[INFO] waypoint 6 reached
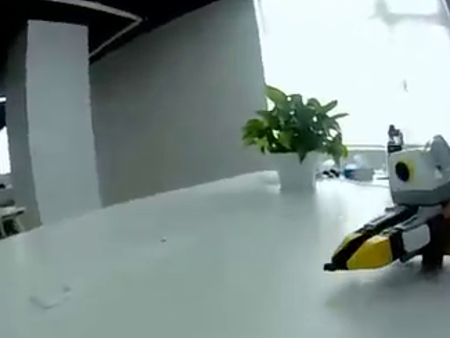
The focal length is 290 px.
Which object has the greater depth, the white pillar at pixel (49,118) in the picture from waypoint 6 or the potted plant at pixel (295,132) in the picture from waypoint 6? The white pillar.
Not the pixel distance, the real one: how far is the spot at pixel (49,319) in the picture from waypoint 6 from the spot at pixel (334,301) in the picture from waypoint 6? ~29.0 cm.
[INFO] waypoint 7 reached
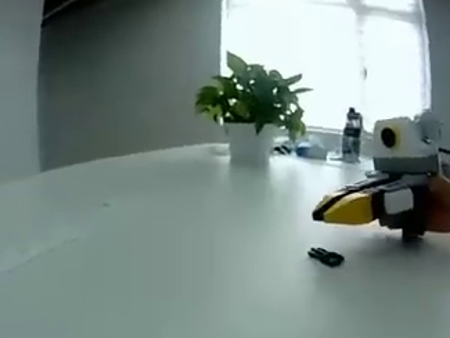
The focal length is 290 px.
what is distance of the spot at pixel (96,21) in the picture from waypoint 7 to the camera ~253.4 cm.
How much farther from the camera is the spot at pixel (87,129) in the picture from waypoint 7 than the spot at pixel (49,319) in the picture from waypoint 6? 243.8 cm.
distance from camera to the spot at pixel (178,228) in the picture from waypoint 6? ~57.7 cm.
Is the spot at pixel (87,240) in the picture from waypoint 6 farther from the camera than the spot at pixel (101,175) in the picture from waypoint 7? No.
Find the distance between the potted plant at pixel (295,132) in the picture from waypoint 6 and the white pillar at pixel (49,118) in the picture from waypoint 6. ~232.5 cm.
